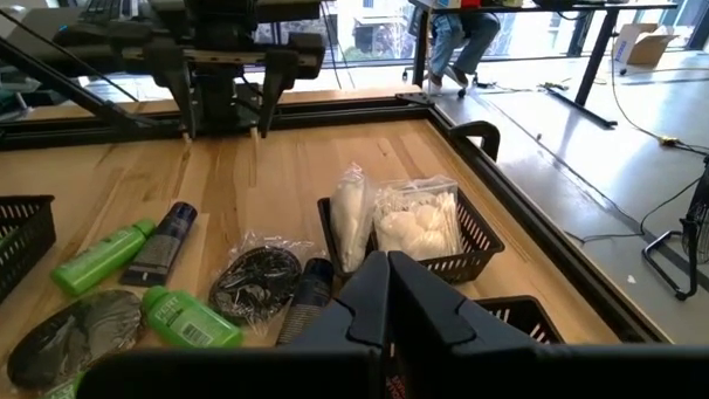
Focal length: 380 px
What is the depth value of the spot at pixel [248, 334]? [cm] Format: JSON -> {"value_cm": 32}
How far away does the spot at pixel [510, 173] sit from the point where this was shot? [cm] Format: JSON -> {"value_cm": 215}
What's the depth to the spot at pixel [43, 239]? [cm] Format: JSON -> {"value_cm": 39}
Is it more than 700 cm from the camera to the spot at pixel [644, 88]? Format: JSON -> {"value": false}
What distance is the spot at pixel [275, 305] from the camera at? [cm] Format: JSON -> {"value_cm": 35}
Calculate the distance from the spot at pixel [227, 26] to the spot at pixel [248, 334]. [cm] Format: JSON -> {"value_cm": 27}
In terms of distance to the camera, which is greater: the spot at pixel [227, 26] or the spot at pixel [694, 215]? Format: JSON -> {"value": "spot at pixel [694, 215]"}
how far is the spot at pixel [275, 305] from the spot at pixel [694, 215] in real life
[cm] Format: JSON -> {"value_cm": 159}
